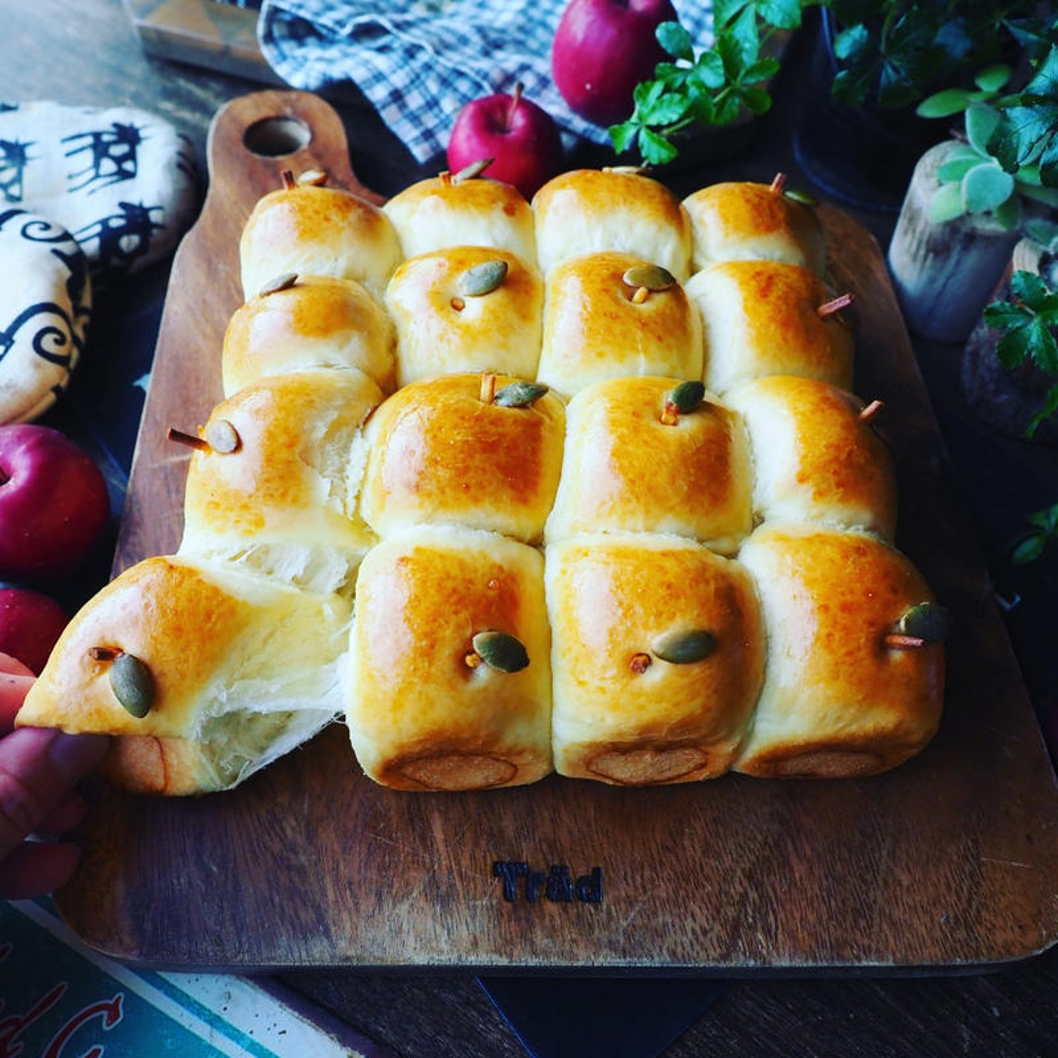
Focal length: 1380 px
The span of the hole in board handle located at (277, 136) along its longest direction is 26 millimetres.
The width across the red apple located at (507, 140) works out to 41 millimetres.
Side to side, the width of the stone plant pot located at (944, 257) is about 42 millimetres.
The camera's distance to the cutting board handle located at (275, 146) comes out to 524 millimetres.
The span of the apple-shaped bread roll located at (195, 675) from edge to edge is 63 millimetres.
